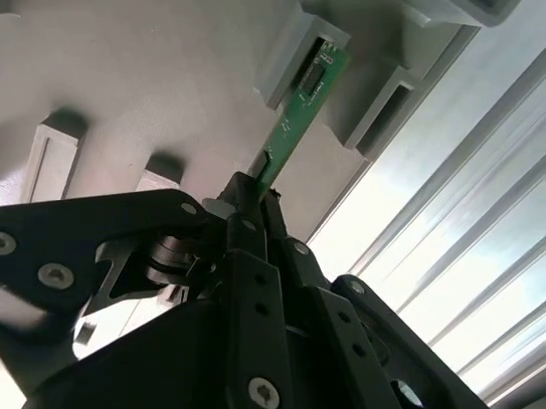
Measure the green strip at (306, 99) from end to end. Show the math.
Actual span ≈ 5.6 cm
Edges: (258, 185), (336, 48)
Span in pixels = sqrt((336 - 258)^2 + (185 - 48)^2) = 158 px
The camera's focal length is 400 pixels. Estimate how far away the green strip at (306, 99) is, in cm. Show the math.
Distance from the camera = focal length * actual span / span in pixels = 400 * 5.6 / 158 = 14.2 cm
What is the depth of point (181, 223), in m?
0.11
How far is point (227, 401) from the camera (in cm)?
6.1
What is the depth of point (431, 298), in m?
0.24
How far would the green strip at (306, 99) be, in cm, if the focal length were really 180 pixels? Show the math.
Distance from the camera = focal length * actual span / span in pixels = 180 * 5.6 / 158 = 6.4 cm
